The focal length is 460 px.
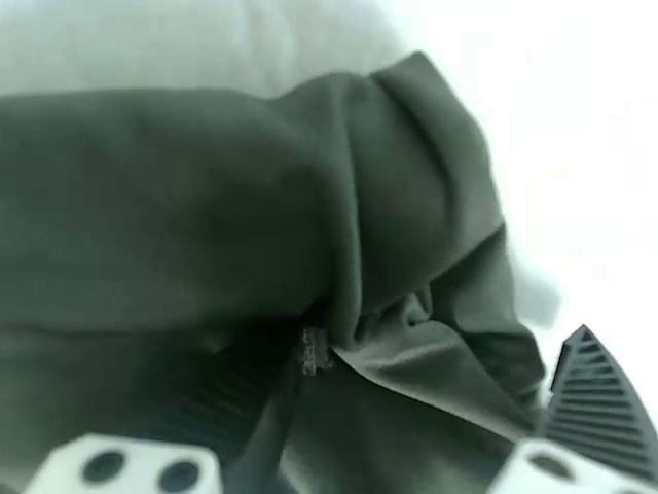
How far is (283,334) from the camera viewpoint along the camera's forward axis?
115mm

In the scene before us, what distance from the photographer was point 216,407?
8.9 centimetres

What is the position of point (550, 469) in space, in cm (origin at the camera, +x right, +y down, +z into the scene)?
(3.3, 3.5, 7.3)

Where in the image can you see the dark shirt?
(207, 206)

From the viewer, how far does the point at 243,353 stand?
0.348 ft

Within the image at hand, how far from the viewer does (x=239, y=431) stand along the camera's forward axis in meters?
0.084

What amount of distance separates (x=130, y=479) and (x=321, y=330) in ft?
0.204

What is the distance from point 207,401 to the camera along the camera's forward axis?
3.56 inches

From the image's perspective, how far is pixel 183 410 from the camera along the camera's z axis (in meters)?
0.087

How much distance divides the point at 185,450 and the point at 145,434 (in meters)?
0.011

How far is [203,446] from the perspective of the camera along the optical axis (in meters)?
0.080

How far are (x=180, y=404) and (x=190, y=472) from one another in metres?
0.018

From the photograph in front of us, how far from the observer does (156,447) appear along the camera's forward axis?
75 millimetres

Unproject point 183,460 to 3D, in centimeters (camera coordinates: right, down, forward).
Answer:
(-2.4, 3.3, 7.2)
